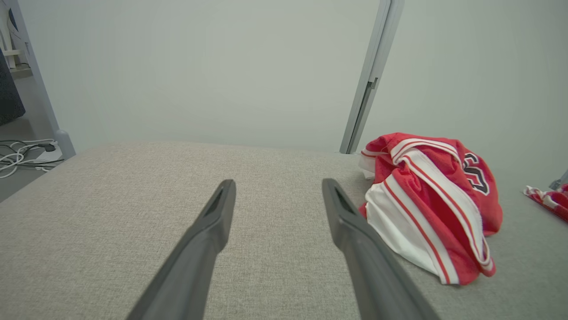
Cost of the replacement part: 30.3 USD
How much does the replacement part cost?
The replacement part costs 30.3 USD.

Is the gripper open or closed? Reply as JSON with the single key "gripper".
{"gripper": "open"}

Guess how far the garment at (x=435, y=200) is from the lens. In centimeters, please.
23.2 cm.

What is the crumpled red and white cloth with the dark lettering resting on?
A flat, grey-beige surface

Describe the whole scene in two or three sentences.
Two dark gripper fingers reach over a plain grey-beige surface with a pale wall or panel behind it. A crumpled red and white garment with striped trim lies on the right, and another bit of red and white fabric shows at the right edge. Some white and dark cables are visible at the left edge.

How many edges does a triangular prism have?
Nine edges

